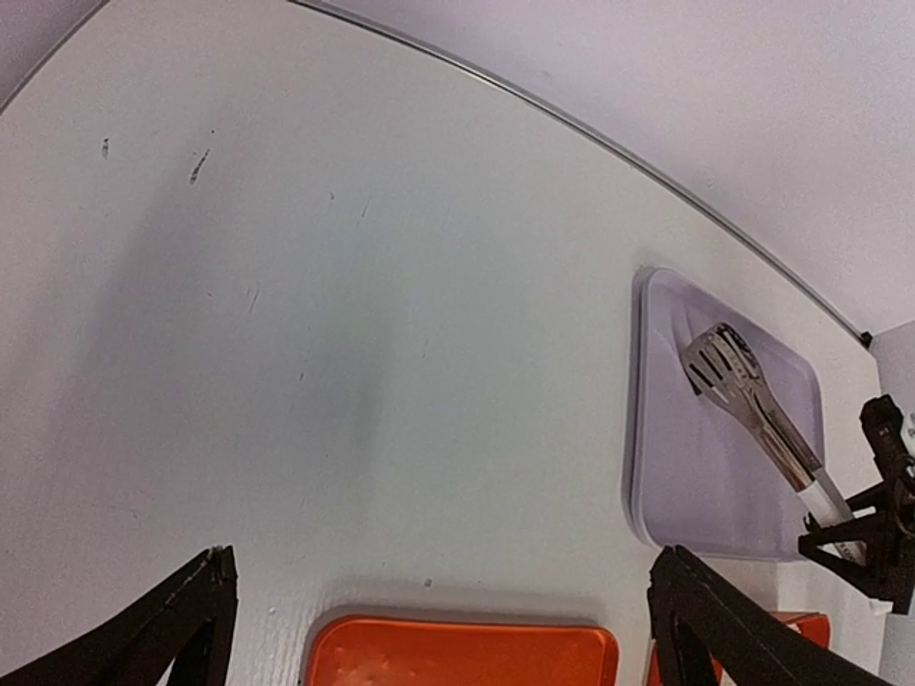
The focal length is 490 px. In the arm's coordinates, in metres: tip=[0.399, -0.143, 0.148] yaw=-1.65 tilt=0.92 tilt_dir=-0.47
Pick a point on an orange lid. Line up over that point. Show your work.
Orange lid: at (358, 650)
Going straight down, the gripper lands at: (311, 546)
Offset right in the image ≈ 0.023 m
Offset up in the image ≈ -0.053 m
Image right, in the arm's axes = (cos(yaw), sin(yaw)) = (cos(-1.65), sin(-1.65)) = (-0.079, -0.997)
Image up, in the arm's axes = (-sin(yaw), cos(yaw)) = (0.997, -0.079)
Move = offset right × image right + offset up × image up = 0.023 × (-0.079, -0.997) + (-0.053) × (0.997, -0.079) = (-0.055, -0.019) m
Goal = tip + move = (0.399, -0.143) + (-0.055, -0.019) = (0.344, -0.162) m
Length of the move = √((-0.055)² + (-0.019)²) = 0.058 m
Lined up before moving (within 0.02 m)? 0.058 ≥ 0.02, so no
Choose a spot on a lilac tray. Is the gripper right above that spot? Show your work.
Lilac tray: at (706, 492)
Going straight down, the gripper lands at: (311, 546)
Offset right in the image ≈ 0.288 m
Offset up in the image ≈ 0.023 m
Image right, in the arm's axes = (cos(yaw), sin(yaw)) = (cos(-1.65), sin(-1.65)) = (-0.079, -0.997)
Image up, in the arm's axes = (-sin(yaw), cos(yaw)) = (0.997, -0.079)
Move = offset right × image right + offset up × image up = 0.288 × (-0.079, -0.997) + 0.023 × (0.997, -0.079) = (0.000, -0.289) m
Goal = tip + move = (0.399, -0.143) + (0.000, -0.289) = (0.399, -0.432) m
Length of the move = √(0.000² + (-0.289)²) = 0.289 m
Lined up (within 0.02 m)? 0.289 ≥ 0.02, so no
